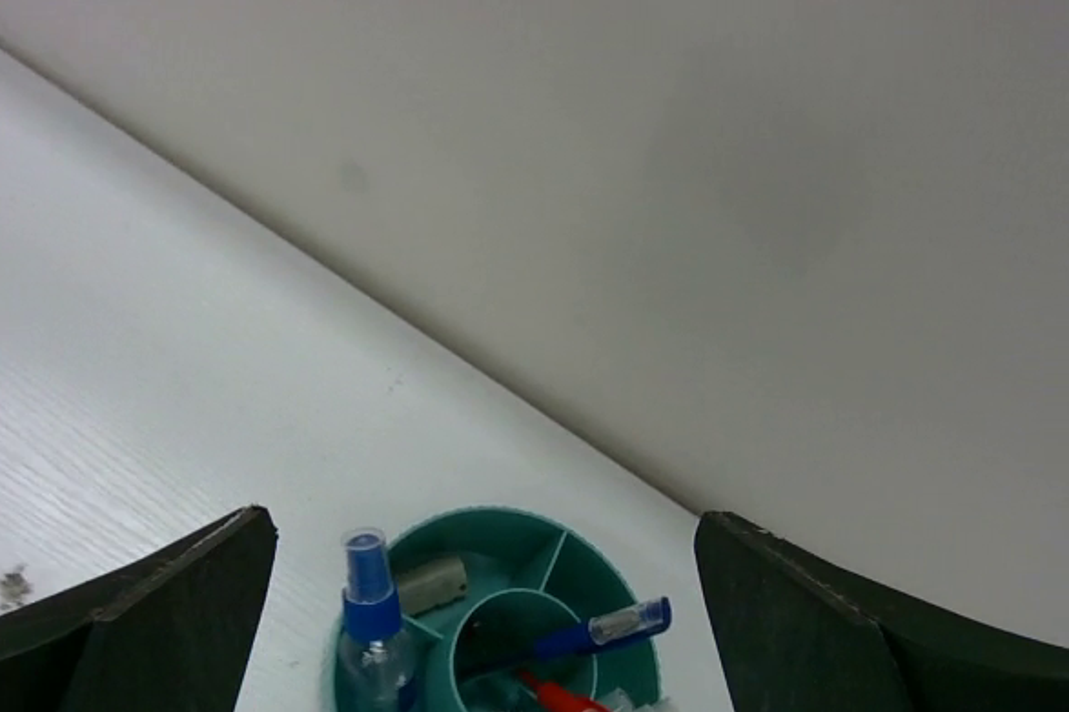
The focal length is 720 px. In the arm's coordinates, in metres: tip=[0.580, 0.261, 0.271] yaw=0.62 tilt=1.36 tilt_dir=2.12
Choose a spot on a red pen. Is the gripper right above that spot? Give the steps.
Red pen: pixel (578, 711)
Where the gripper would land: (360, 657)
Error right in the picture ≈ 0.081 m
Error up in the picture ≈ -0.020 m
Picture right, in the arm's axes = (cos(yaw), sin(yaw)) = (cos(0.62), sin(0.62)) = (0.814, 0.581)
Picture up, in the arm's axes = (-sin(yaw), cos(yaw)) = (-0.581, 0.814)
Move = error right × picture right + error up × picture up = 0.081 × (0.814, 0.581) + (-0.020) × (-0.581, 0.814) = (0.078, 0.031) m
Goal = tip + move = (0.580, 0.261) + (0.078, 0.031) = (0.658, 0.292) m
Length of the move = √(0.078² + 0.031²) = 0.084 m
Lined up (within 0.02 m)? 0.084 ≥ 0.02, so no
